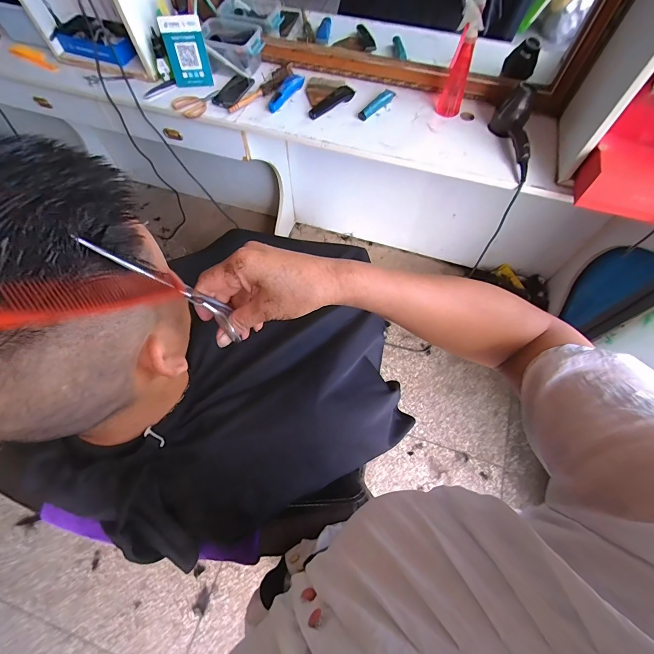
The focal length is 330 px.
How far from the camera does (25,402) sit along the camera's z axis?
0.212 metres

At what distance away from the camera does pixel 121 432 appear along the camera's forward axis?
33.3cm

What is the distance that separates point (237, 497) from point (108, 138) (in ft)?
6.461

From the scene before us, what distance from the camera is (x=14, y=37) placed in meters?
1.199

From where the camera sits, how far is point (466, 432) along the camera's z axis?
134.3cm

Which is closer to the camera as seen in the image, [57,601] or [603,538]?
[603,538]

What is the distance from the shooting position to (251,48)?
3.405ft

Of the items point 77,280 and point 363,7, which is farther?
point 363,7

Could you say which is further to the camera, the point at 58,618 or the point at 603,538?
the point at 58,618

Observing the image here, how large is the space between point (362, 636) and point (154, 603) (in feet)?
4.221

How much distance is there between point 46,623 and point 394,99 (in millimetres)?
2013

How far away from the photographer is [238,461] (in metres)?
0.415

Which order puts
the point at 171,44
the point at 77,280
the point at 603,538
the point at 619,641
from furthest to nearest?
1. the point at 171,44
2. the point at 77,280
3. the point at 603,538
4. the point at 619,641

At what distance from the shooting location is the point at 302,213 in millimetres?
1684

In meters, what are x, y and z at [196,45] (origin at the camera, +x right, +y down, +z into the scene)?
(-0.393, -0.850, 0.995)

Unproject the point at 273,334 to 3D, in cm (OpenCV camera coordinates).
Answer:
(-9.8, 1.3, 60.1)

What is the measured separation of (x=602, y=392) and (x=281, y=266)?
0.244 meters

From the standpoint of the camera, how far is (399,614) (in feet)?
0.618

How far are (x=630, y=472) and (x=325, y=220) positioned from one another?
1.665 metres

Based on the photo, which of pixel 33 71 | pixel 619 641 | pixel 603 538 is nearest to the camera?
pixel 619 641

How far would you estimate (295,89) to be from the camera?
1.045 m

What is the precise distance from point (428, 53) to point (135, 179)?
160.3 centimetres

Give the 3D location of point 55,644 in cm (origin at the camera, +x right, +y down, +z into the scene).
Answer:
(-85.1, 99.4, 103.3)
